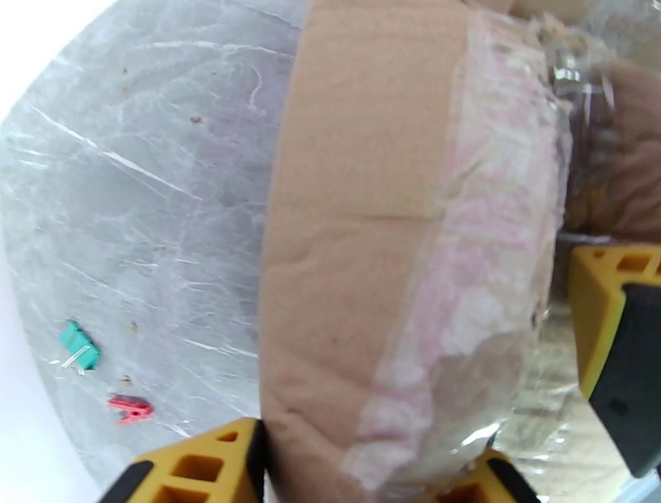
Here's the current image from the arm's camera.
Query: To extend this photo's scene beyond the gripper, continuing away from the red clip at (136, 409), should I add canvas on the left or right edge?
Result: right
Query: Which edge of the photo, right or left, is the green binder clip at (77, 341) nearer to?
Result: left
